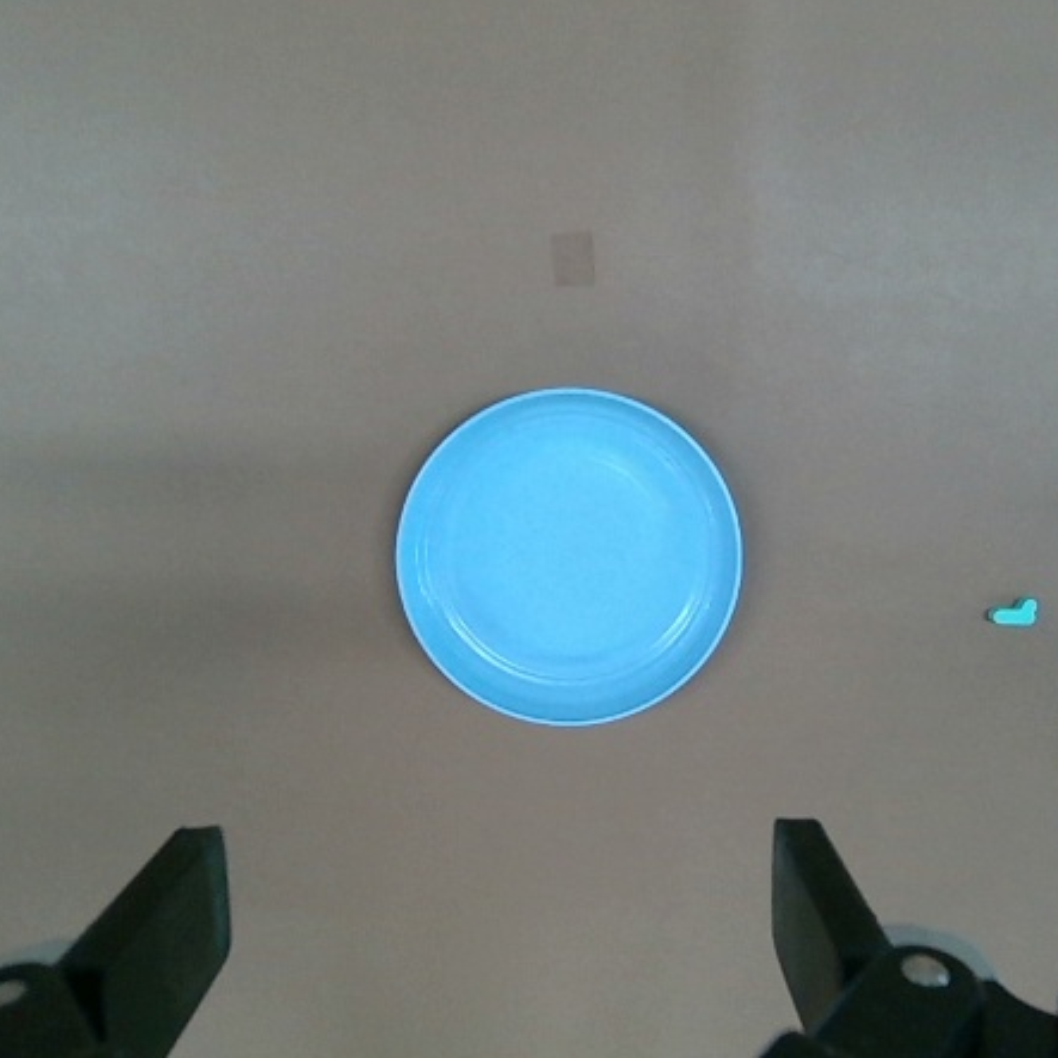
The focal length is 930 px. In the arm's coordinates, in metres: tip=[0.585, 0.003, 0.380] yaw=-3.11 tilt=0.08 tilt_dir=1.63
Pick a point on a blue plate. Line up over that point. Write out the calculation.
Blue plate: pixel (569, 533)
Spot straight below the gripper: (544, 489)
Error right in the image ≈ 0.014 m
Error up in the image ≈ -0.026 m
Image right, in the arm's axes = (cos(yaw), sin(yaw)) = (cos(-3.11), sin(-3.11)) = (-1.000, -0.032)
Image up, in the arm's axes = (-sin(yaw), cos(yaw)) = (0.032, -1.000)
Move = error right * image right + error up * image up = 0.014 * (-1.000, -0.032) + (-0.026) * (0.032, -1.000) = (-0.015, 0.026) m
New position = tip + move = (0.585, 0.003) + (-0.015, 0.026) = (0.570, 0.029) m
Length of the move = sqrt((-0.015)^2 + 0.026^2) = 0.030 m
Lined up to begin with (within 0.02 m)? 0.030 >= 0.02, so no
